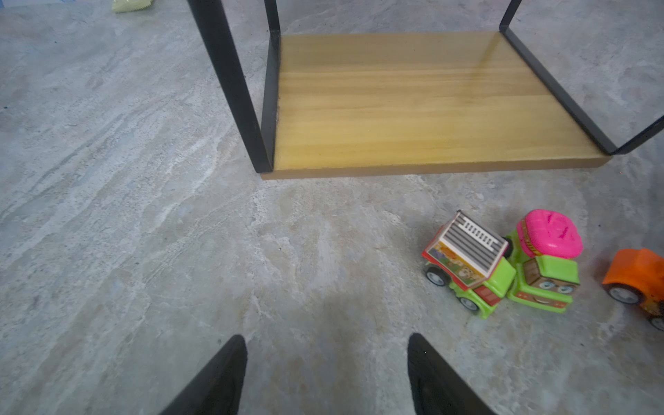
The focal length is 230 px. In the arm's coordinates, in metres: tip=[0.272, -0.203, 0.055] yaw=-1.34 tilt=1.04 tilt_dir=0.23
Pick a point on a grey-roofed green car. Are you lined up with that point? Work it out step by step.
Grey-roofed green car: pixel (467, 262)
Spot straight below the gripper: (324, 354)
Gap right in the picture ≈ 0.073 m
Gap up in the picture ≈ 0.036 m
Picture right, in the arm's axes = (cos(yaw), sin(yaw)) = (cos(-1.34), sin(-1.34)) = (0.229, -0.973)
Picture up, in the arm's axes = (-sin(yaw), cos(yaw)) = (0.973, 0.229)
Move = gap right × picture right + gap up × picture up = 0.073 × (0.229, -0.973) + 0.036 × (0.973, 0.229) = (0.052, -0.063) m
New position = tip + move = (0.272, -0.203) + (0.052, -0.063) = (0.324, -0.266) m
Distance to move = √(0.052² + (-0.063)²) = 0.082 m
Lined up (within 0.02 m)? 0.082 ≥ 0.02, so no
